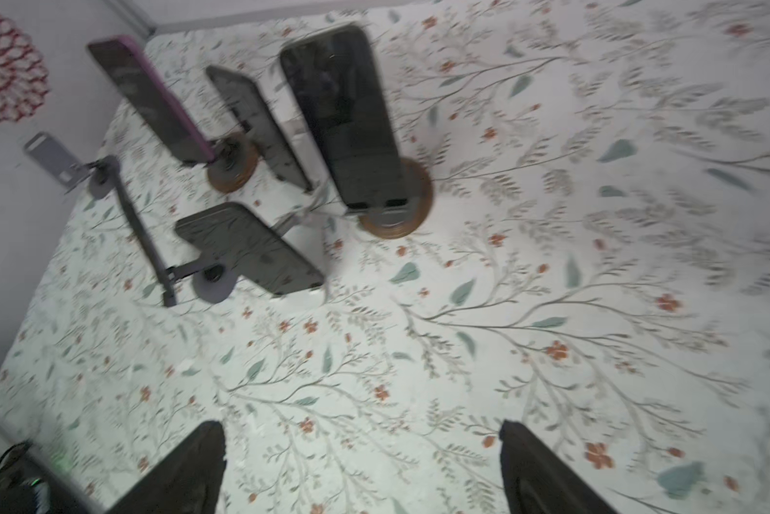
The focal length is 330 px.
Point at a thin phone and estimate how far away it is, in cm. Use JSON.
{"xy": [237, 90], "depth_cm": 29.6}
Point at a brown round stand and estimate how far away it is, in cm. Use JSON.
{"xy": [389, 225], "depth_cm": 35.8}
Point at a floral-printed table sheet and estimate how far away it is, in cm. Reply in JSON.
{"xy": [603, 294], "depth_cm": 27.9}
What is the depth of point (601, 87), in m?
0.325
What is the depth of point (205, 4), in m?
0.618
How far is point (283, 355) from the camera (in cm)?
37.2
